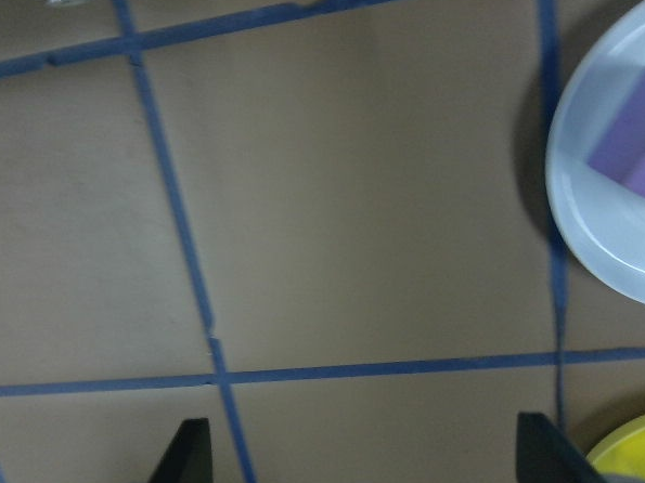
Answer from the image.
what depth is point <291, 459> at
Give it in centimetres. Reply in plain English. Point <291, 459> lies at roughly 40.7 cm from the camera.
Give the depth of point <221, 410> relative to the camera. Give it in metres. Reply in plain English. From the lens, point <221, 410> is about 0.400 m away.
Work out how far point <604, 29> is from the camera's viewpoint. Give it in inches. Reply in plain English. Point <604, 29> sits 10.9 in from the camera.
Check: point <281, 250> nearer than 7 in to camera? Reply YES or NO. NO
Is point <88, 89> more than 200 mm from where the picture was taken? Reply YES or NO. YES
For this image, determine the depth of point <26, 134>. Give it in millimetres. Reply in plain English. In camera coordinates, point <26, 134> has a depth of 342 mm.
